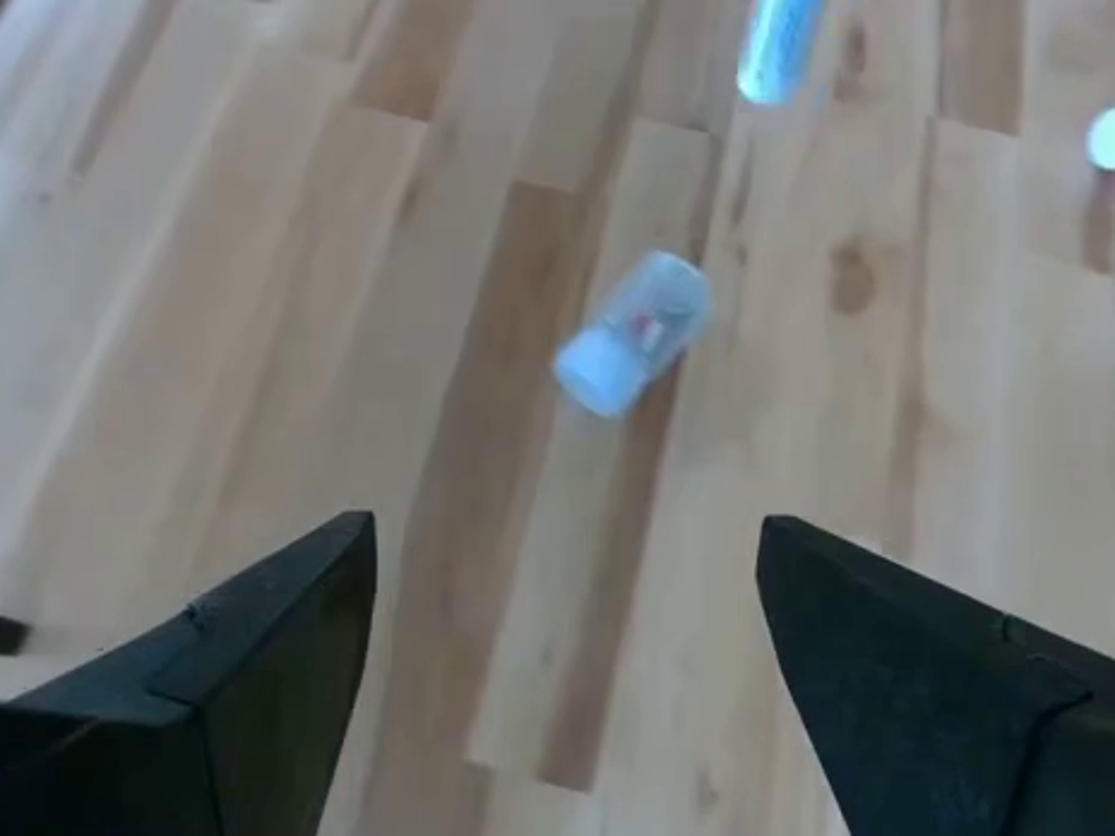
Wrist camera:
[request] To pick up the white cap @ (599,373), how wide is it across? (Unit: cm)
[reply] Something like 3.2 centimetres.
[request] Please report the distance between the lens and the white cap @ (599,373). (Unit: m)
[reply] The camera is 0.286 metres from the white cap @ (599,373).
